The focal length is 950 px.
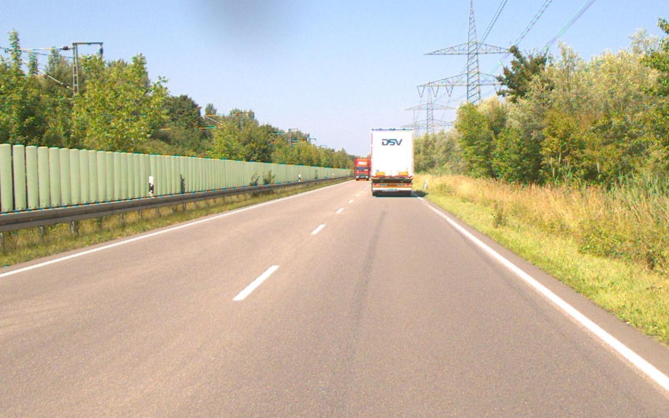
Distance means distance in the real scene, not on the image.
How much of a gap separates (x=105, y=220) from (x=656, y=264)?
579 inches

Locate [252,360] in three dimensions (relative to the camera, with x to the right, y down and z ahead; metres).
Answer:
(-0.65, 1.16, 7.75)

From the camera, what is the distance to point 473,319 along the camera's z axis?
9812 millimetres

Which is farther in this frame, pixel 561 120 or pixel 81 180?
pixel 561 120

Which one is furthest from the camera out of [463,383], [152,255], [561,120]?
[561,120]

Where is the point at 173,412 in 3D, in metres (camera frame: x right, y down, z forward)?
(-1.02, 1.24, 6.23)

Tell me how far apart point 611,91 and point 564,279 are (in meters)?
31.3

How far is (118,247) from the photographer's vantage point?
64.7ft

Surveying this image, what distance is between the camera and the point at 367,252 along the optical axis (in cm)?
1788

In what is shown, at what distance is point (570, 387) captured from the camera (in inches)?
264

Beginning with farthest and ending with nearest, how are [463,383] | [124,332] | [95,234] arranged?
[95,234], [124,332], [463,383]

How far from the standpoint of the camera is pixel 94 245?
19670mm

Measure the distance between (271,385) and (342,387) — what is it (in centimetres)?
53

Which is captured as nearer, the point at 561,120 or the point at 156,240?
the point at 156,240

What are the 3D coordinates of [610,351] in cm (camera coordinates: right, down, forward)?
(234, 116, 793)

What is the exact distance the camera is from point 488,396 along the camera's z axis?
6485 millimetres

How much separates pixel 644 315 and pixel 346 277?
521cm

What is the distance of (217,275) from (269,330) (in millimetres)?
5083

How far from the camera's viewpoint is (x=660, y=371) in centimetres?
718

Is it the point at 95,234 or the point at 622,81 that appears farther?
the point at 622,81

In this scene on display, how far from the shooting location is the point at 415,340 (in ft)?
28.2

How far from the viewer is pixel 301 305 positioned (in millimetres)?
10756

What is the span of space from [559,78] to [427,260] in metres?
28.2
